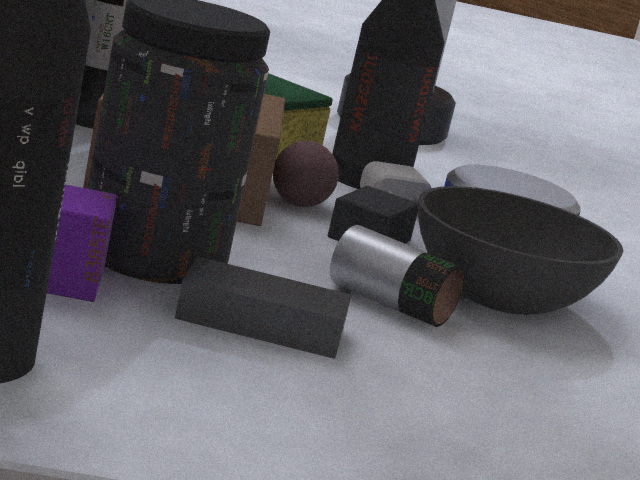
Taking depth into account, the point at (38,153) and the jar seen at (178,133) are 14.1 centimeters apart.
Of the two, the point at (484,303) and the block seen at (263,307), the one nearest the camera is the block seen at (263,307).
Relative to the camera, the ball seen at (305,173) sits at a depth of 82.7 centimeters.
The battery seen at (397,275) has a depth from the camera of 70.0 centimeters.
